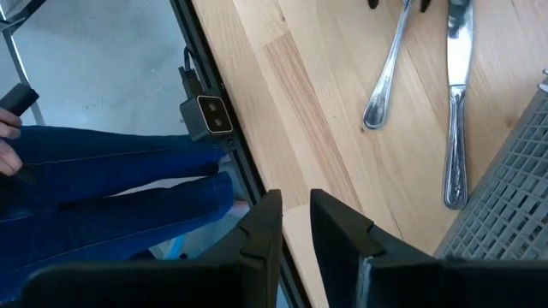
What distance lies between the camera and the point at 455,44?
24.2 centimetres

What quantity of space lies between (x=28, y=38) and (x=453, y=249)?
2448 mm

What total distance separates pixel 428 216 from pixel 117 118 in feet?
5.439

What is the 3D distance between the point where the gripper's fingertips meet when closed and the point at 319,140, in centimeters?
19.6

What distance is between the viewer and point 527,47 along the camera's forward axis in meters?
0.226

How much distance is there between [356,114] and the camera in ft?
0.921

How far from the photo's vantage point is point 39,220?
0.528m

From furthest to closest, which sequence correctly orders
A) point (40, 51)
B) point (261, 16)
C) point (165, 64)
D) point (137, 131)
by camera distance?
point (40, 51)
point (137, 131)
point (165, 64)
point (261, 16)

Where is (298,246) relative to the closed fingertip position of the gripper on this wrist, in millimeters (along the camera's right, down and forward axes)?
(19, 91, 212)

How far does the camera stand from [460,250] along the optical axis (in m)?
0.226

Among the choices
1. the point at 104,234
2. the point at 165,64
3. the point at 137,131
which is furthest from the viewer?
the point at 137,131

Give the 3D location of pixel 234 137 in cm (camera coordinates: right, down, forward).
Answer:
(-4.5, -1.7, 32.4)

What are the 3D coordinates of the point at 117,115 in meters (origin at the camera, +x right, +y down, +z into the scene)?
(-0.866, -0.204, 1.548)

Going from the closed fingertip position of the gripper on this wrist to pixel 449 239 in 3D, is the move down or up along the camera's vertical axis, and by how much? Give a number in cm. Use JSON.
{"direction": "down", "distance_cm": 6.2}

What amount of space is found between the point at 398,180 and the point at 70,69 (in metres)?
1.996

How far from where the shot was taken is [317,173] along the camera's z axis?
0.303m

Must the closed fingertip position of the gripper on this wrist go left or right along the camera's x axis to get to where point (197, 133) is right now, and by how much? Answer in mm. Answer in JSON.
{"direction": "left", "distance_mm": 88}

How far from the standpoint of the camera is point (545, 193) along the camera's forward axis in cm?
15.9

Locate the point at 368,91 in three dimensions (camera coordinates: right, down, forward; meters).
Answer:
(0.095, -0.060, 0.274)

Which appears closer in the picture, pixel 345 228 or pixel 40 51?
pixel 345 228

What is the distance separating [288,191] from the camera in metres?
0.319

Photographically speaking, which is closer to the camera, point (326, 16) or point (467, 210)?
point (467, 210)

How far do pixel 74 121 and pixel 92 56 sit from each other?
0.423 m

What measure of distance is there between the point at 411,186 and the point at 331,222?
0.226m

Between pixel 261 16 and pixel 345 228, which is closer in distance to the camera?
pixel 345 228

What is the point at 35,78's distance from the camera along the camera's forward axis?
5.857ft

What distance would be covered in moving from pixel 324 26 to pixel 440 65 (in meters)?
0.116
